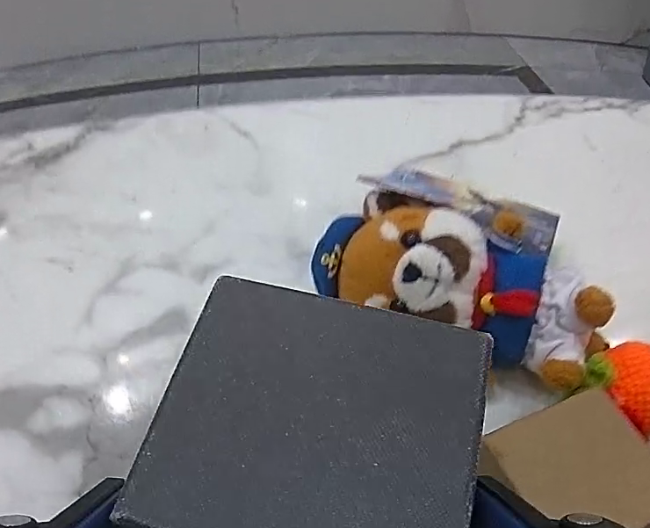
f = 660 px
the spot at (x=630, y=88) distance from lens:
144.4 cm
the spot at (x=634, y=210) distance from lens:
38.4 cm
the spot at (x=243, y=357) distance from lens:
13.1 cm
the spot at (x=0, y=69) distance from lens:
142.4 cm
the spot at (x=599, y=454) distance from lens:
20.5 cm
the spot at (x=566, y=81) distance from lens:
142.7 cm
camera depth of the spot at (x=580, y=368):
24.4 cm
